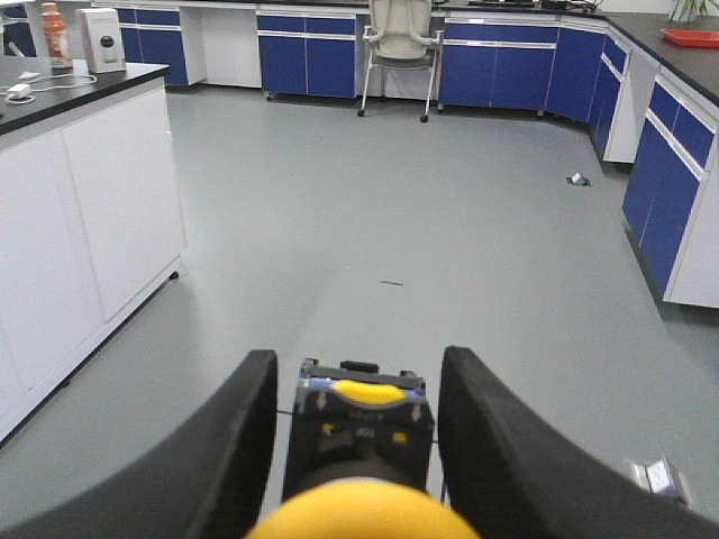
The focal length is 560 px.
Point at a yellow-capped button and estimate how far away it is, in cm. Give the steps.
Position in the image: (371, 393)
Edges: (332, 389), (404, 396)
Apparent size = √((404 - 332)² + (396 - 389)²) = 72 px
Actual size ≈ 1.4 cm
Depth = focal length × actual size / apparent size = 560 × 1.4 / 72 = 10.9 cm
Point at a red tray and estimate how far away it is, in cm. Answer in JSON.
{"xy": [688, 38], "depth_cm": 242.5}
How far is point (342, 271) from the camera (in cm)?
218.1
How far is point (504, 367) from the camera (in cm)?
169.0
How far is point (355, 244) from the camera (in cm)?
239.3
